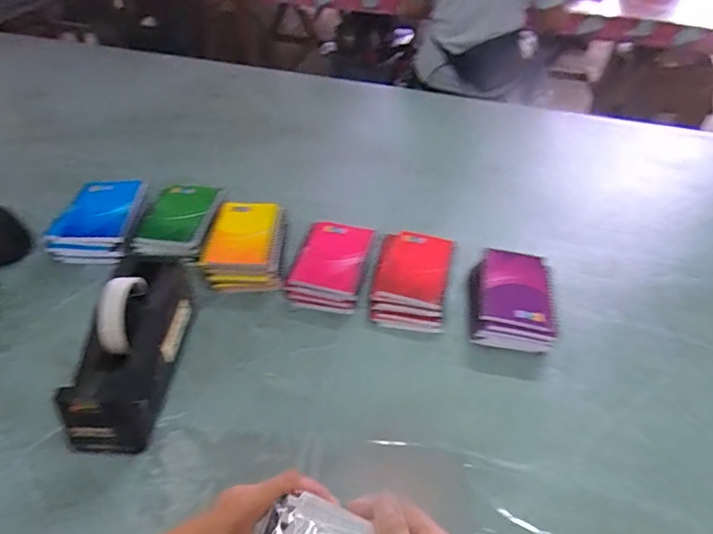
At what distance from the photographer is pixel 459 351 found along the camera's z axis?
1.960ft

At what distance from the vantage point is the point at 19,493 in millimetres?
472

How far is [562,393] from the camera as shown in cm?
57.1

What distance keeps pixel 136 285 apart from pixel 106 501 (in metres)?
0.22

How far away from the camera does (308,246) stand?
26.76 inches

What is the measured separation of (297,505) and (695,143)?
1194 mm

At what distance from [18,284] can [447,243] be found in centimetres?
62.1

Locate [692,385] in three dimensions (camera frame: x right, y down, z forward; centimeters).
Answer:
(41.4, 14.6, 59.1)

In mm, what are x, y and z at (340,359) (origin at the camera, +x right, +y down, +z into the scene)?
(-19, 113, 588)

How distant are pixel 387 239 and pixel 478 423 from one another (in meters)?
0.29

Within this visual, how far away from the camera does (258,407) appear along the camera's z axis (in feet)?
1.77

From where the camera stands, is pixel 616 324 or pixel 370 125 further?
pixel 370 125

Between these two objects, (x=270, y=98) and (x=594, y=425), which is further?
(x=270, y=98)

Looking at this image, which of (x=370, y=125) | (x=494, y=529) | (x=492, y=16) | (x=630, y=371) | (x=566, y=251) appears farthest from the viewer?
(x=492, y=16)

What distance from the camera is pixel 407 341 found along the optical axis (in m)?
0.61

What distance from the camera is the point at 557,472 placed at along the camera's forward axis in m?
0.50

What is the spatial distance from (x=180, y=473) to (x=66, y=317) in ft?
0.94

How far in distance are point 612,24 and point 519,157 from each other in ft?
4.55

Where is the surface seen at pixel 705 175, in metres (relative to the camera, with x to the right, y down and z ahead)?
(0.706, -0.186, 0.970)

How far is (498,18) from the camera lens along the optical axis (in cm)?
162.9

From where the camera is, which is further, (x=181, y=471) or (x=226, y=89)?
(x=226, y=89)

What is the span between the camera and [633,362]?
61.4 centimetres

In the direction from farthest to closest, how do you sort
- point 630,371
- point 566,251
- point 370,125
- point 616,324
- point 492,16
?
point 492,16
point 370,125
point 566,251
point 616,324
point 630,371
